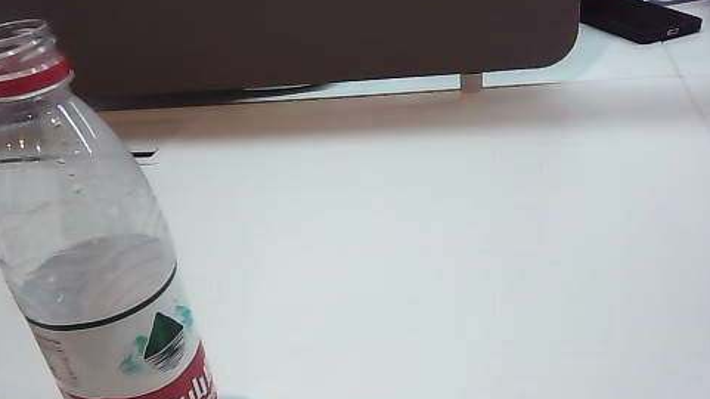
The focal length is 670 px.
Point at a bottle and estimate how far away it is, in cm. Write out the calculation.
Pixel: (83, 247)
Edges: (19, 305), (171, 244)
Span in pixels = √((171 − 19)² + (305 − 244)²) = 164 px
Actual span ≈ 5.9 cm
Depth = focal length × actual span / span in pixels = 670 × 5.9 / 164 = 24.1 cm
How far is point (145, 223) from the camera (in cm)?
24.7
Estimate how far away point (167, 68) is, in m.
0.776
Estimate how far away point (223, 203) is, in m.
0.590
